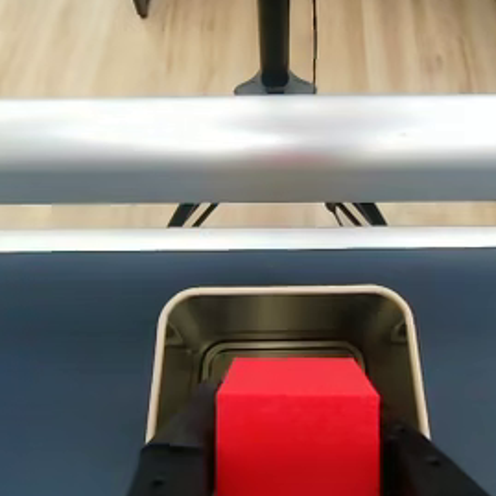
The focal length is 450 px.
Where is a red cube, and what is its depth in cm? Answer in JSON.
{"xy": [295, 458], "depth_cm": 11.1}
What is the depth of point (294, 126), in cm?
17.6
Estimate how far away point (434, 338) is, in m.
0.232
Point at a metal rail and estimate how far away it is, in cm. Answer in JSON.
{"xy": [288, 150], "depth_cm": 17.4}
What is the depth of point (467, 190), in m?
0.189
